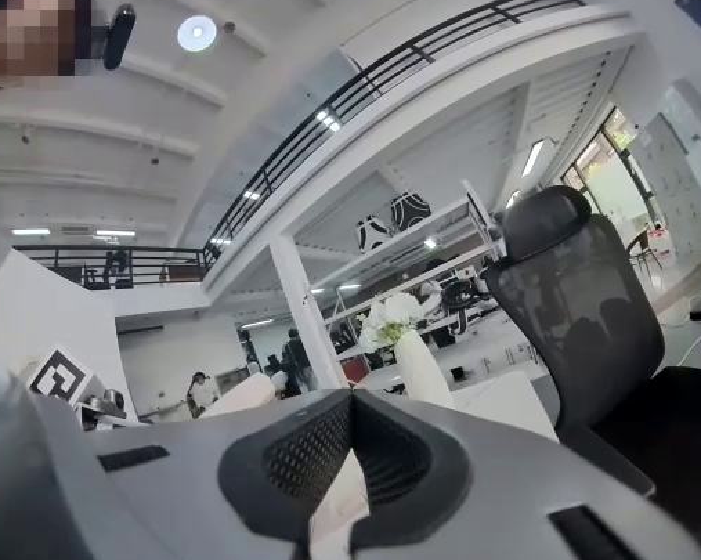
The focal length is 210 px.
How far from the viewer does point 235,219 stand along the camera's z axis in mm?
3679

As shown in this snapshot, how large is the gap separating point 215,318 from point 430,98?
5963 mm

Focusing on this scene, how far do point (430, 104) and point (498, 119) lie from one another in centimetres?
137.8

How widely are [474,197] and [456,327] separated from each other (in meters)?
1.054

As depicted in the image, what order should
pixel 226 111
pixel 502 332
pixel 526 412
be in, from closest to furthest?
pixel 526 412 → pixel 502 332 → pixel 226 111

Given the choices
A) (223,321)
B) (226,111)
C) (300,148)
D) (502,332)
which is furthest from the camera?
(223,321)

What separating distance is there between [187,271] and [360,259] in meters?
3.977

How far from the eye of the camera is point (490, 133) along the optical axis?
2.195m

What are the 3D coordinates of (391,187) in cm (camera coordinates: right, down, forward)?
(60.3, -136.6, 289.4)

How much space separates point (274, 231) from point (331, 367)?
1.784 m

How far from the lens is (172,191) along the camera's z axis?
4.958 metres

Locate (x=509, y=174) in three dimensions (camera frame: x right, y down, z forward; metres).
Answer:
(3.271, -2.211, 3.429)

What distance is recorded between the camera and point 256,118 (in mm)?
3219

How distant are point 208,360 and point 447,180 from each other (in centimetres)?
622.9

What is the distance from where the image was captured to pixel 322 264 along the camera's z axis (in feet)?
16.519

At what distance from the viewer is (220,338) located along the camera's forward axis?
4700mm

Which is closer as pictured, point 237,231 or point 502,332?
point 502,332

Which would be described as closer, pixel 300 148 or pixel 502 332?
pixel 502 332

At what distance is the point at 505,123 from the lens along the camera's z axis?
2.031 meters

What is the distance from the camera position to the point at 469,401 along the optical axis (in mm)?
367

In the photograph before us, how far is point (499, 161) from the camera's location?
9.514 feet

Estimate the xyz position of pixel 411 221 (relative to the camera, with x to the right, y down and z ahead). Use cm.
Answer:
(55.5, -53.6, 183.4)
